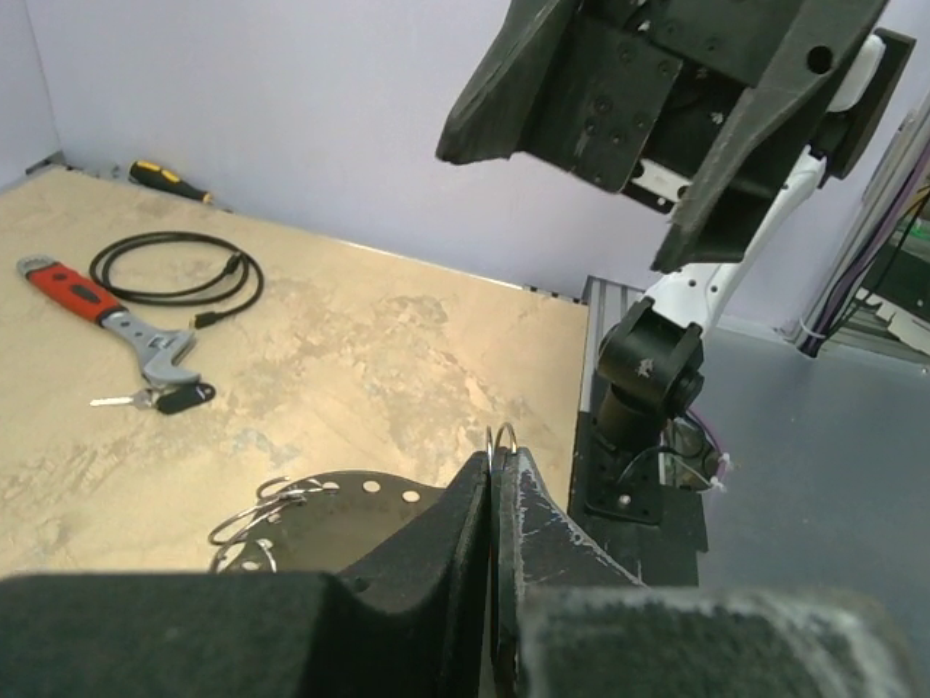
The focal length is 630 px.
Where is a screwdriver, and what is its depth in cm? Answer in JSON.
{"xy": [151, 175], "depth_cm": 81.9}
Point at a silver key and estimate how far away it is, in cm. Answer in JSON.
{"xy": [143, 399], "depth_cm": 53.4}
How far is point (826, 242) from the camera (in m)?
0.77
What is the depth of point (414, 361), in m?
0.65
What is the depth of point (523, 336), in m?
0.72
